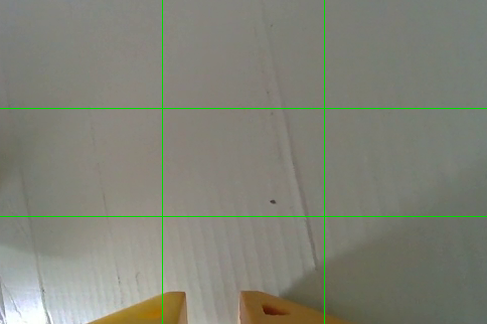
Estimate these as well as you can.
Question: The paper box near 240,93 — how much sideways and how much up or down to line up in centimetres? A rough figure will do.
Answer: right 1, up 4

